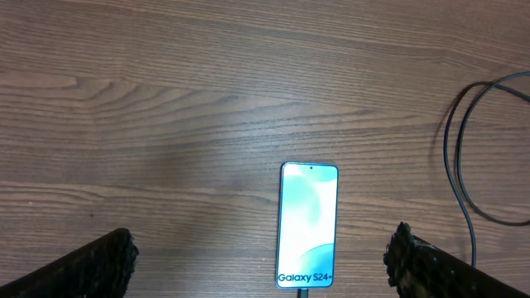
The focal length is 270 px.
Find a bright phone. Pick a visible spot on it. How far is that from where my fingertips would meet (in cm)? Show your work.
Where the fingertips would meet: at (263, 244), depth ≈ 9.5 cm
Bright phone: at (310, 179), depth ≈ 34.4 cm
Forward = object depth - fingertip depth = 34.4 - 9.5 = 24.9 cm
Right of the fingertips ≈ 5.8 cm
Down from the fingertips ≈ 0.4 cm
Straight-line distance = √(forward² + right² + down²) = √(24.9² + 5.8² + 0.4²) = 25.6 cm
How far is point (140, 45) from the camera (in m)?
0.323
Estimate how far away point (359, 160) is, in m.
0.365
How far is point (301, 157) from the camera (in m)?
0.352
